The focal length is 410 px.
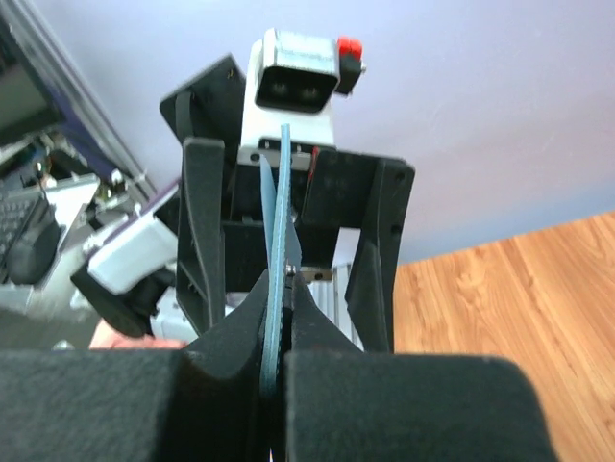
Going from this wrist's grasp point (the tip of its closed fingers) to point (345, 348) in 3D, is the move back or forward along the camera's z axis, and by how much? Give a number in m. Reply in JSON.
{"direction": "back", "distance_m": 0.068}

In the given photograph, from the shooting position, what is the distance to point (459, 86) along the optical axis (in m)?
0.622

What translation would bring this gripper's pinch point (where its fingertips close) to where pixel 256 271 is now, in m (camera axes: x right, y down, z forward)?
(-0.020, 0.003, 0.075)

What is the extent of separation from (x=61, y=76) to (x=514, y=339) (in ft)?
2.520

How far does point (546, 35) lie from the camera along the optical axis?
0.576 m

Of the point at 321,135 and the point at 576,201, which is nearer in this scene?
the point at 321,135

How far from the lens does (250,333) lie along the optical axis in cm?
9.0

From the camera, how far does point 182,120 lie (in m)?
0.278

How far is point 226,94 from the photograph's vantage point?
0.284 metres

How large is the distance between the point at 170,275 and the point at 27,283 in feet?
0.568

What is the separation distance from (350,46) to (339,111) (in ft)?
1.430

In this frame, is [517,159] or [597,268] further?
[517,159]

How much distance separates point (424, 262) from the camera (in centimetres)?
76.7

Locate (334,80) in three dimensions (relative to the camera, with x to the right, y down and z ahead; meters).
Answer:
(0.015, -0.081, 0.221)

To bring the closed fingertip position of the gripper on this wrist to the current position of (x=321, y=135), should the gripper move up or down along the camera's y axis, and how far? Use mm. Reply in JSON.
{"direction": "up", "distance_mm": 75}

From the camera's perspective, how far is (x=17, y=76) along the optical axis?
50.3cm

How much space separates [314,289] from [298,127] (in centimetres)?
60.3

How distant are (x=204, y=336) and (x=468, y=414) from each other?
0.223ft

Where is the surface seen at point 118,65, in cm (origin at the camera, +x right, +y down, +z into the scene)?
(-28.7, -25.0, 61.7)

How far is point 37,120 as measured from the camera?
546mm

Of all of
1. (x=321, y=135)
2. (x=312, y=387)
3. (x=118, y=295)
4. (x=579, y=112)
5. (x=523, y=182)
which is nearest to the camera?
(x=312, y=387)

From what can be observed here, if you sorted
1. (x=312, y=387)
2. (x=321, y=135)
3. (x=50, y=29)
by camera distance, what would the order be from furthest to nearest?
1. (x=50, y=29)
2. (x=321, y=135)
3. (x=312, y=387)

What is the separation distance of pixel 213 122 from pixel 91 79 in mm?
469

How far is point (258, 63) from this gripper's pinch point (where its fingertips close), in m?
0.147

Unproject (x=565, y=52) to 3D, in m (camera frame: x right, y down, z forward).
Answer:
(0.368, -0.254, 0.587)

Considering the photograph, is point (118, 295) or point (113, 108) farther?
point (113, 108)

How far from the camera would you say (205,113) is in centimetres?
28.1
